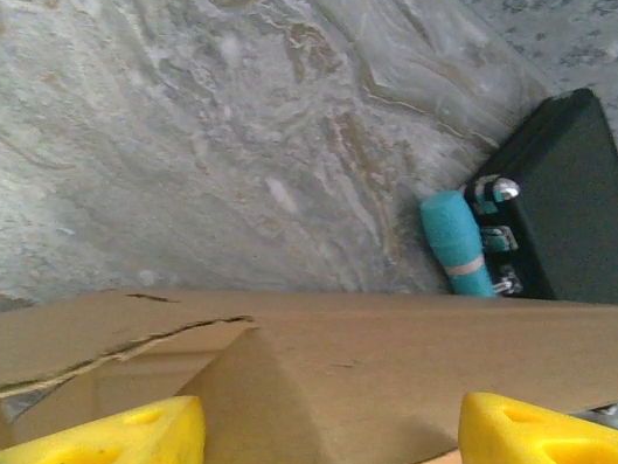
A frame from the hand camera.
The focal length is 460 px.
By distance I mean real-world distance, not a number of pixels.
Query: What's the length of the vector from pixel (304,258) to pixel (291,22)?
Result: About 18.4 cm.
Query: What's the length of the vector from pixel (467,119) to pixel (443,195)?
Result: About 11.5 cm.
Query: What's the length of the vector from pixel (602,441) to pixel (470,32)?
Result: About 49.0 cm.
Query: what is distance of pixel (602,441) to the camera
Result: About 6.7 cm.
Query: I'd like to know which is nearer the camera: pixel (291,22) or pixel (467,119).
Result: Pixel (291,22).
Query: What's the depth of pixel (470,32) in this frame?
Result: About 47.6 cm.
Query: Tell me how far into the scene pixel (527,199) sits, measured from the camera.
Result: About 40.3 cm.
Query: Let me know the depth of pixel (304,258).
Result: About 35.7 cm.
